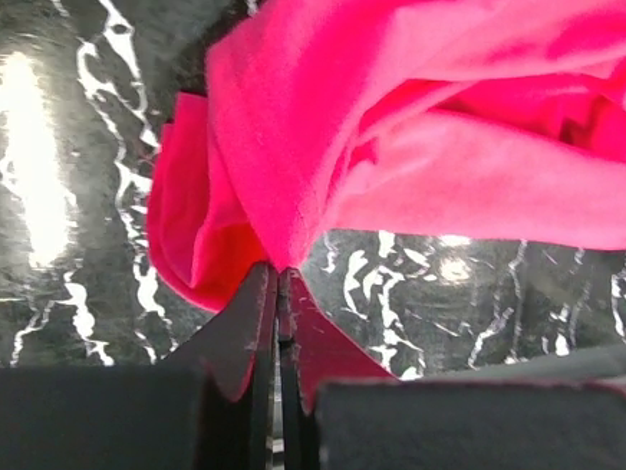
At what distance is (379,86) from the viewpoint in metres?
0.202

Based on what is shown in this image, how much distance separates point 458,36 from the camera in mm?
234

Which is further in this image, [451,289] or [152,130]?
[451,289]

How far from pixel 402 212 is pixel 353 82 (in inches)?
3.41

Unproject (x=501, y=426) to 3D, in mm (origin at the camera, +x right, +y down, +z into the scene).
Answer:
(11, 11, 33)

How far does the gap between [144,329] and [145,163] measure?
0.279 ft

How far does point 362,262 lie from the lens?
0.297 m

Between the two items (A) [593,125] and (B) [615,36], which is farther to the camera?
(A) [593,125]

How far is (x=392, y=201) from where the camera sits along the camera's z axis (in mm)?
261

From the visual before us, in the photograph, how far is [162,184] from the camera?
23.8 centimetres

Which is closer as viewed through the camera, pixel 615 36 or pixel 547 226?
pixel 615 36

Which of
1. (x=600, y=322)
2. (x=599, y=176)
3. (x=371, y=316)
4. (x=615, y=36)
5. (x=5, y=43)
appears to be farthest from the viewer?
(x=600, y=322)

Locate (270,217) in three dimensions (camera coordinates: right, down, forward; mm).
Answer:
(-13, -5, 165)

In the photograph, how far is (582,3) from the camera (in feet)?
0.807

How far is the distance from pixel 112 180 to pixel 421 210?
0.143m

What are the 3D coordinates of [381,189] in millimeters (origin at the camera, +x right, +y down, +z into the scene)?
(31, -21, 257)

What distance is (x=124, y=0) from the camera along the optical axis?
22.6 cm

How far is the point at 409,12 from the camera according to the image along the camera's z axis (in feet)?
0.686

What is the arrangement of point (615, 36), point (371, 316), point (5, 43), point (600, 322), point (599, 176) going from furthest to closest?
point (600, 322), point (371, 316), point (599, 176), point (615, 36), point (5, 43)

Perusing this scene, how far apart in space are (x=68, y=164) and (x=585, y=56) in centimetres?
23.3

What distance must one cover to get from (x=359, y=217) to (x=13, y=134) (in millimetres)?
157

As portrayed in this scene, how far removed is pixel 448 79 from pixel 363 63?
2.33 inches

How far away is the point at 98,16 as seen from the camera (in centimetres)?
22.5
